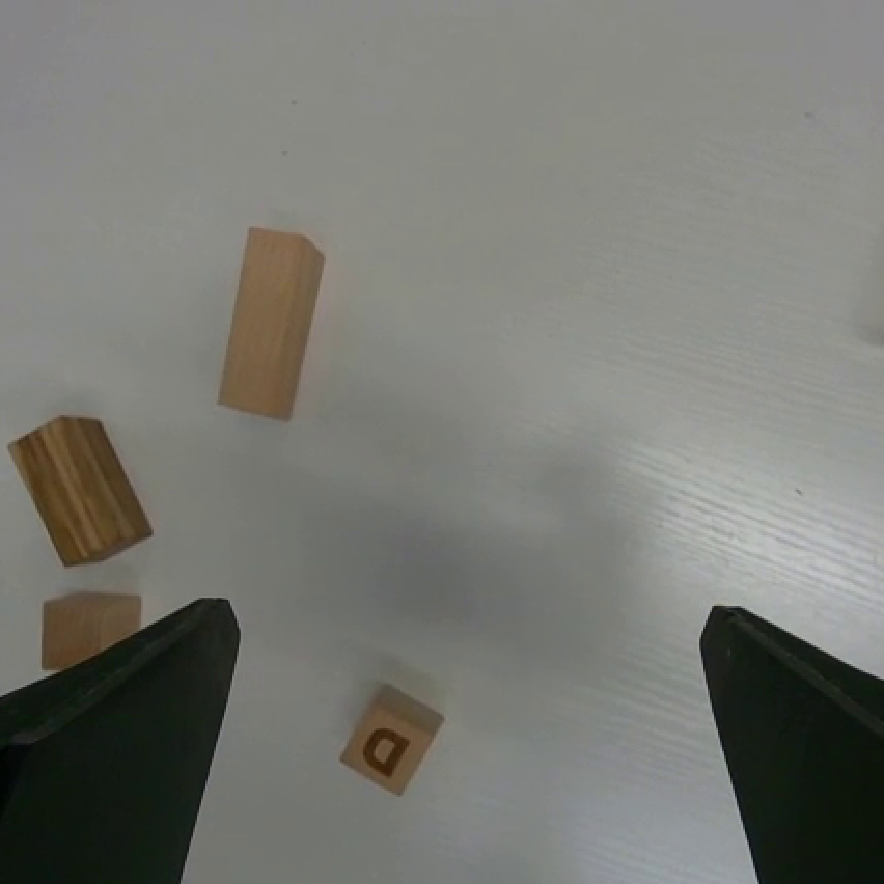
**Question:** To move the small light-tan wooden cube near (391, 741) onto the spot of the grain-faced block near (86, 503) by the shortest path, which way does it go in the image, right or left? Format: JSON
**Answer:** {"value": "left"}

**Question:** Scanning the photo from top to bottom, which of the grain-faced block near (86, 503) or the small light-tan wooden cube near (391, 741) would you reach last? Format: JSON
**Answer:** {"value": "the small light-tan wooden cube"}

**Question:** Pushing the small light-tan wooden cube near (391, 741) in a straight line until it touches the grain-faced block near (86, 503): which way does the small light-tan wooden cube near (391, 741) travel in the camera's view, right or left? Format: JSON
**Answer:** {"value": "left"}

